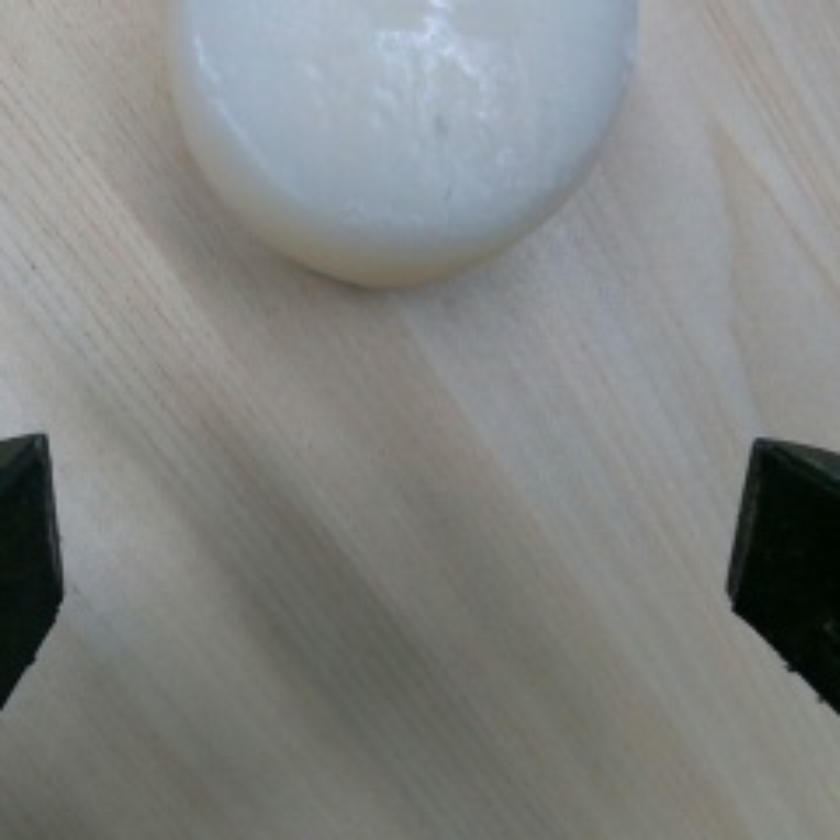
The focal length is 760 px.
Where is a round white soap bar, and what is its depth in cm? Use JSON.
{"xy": [393, 120], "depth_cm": 9.9}
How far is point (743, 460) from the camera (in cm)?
15.2
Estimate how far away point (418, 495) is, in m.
0.145
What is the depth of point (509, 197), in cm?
10.3
